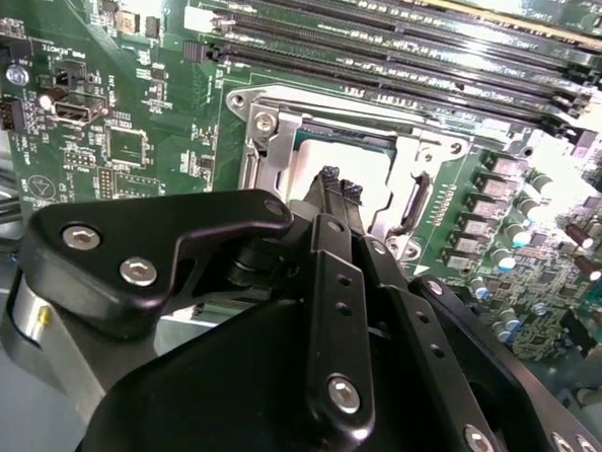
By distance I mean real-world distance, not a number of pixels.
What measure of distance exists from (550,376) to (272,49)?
0.790 feet

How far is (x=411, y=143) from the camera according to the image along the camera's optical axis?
0.16m

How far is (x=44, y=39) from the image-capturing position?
0.15 metres

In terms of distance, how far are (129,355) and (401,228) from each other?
0.15 m

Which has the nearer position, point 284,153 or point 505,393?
point 505,393

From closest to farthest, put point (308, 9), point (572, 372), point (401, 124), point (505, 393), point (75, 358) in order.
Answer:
point (75, 358) < point (505, 393) < point (308, 9) < point (401, 124) < point (572, 372)

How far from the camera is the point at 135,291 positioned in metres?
0.07

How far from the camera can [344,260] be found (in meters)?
0.10

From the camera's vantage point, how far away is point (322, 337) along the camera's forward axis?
0.07 metres

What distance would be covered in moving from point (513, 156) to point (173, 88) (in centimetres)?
14.6

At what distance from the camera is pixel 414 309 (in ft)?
0.31

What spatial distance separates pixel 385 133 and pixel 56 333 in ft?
0.44

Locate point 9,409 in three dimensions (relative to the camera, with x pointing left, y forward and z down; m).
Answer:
(0.117, 0.160, 0.074)

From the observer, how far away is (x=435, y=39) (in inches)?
5.80

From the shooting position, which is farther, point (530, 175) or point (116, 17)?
point (530, 175)

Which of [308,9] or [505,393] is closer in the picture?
[505,393]

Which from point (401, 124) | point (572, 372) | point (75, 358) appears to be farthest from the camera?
point (572, 372)

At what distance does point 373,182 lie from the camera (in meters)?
0.17

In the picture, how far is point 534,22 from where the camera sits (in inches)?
5.70

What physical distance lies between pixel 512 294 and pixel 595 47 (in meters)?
0.12

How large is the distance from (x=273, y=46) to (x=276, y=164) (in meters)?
0.05

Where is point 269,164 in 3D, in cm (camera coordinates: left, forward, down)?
(1.3, 17.0, -2.6)

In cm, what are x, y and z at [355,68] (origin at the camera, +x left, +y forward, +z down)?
(-2.1, 15.3, -6.0)
